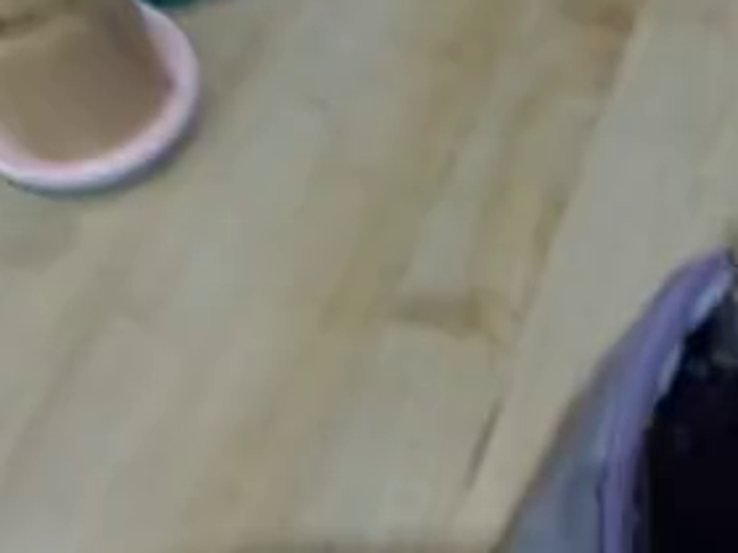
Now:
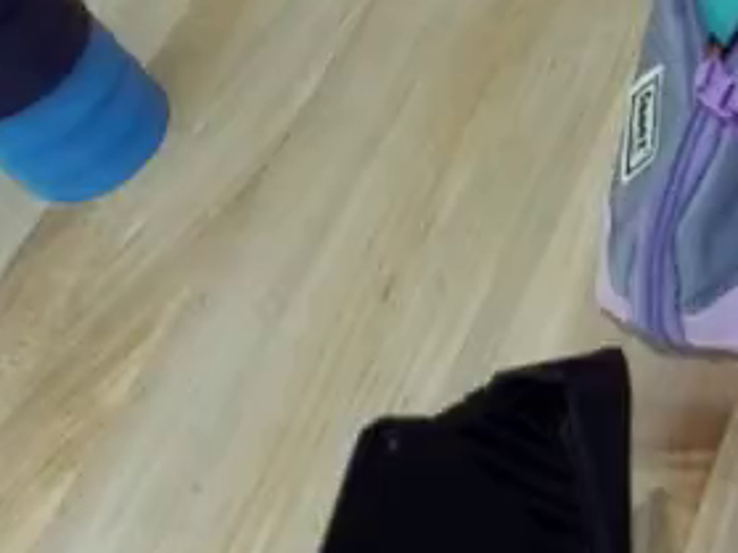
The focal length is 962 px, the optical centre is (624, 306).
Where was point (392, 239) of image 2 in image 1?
out of view
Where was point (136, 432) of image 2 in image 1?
out of view
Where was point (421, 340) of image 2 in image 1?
out of view
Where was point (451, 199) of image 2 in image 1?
out of view
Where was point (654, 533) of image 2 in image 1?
out of view
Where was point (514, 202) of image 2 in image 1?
out of view
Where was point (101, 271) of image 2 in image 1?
out of view
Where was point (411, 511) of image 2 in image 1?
on the gripper
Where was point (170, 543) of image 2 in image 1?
out of view
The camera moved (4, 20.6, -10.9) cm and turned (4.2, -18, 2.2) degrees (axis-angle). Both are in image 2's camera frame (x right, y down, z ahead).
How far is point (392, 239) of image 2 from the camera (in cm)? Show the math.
In image 1: out of view, so can't triangulate
Depth ≈ 39.3 cm
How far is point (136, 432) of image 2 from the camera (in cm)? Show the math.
In image 1: out of view, so can't triangulate
Depth ≈ 37.1 cm
